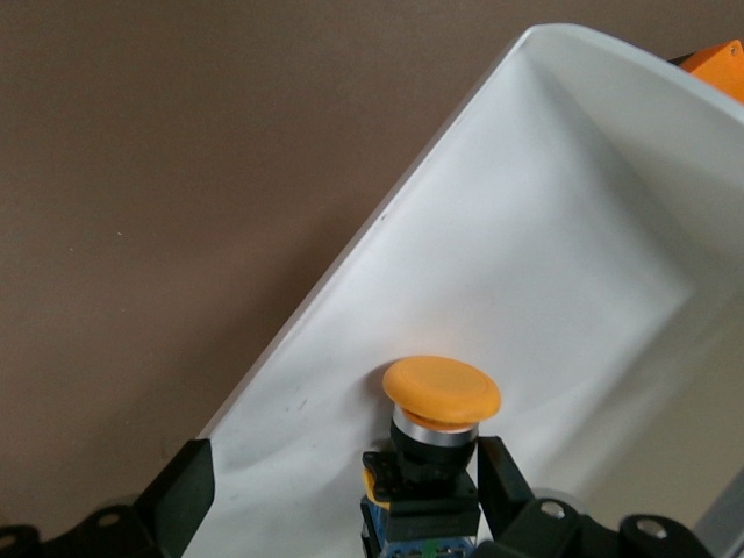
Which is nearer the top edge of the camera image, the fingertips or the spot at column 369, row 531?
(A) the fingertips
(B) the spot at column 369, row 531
(A)
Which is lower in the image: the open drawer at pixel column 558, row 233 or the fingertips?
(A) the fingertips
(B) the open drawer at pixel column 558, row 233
(A)
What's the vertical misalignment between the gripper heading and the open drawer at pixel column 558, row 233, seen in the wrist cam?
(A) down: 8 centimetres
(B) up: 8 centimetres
(B)
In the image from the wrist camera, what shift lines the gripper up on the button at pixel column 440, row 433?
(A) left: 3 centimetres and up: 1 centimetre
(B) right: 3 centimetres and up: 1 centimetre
(B)
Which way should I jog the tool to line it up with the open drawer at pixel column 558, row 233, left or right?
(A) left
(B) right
(B)
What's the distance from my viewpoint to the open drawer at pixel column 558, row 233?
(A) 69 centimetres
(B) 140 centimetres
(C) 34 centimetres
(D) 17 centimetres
(D)
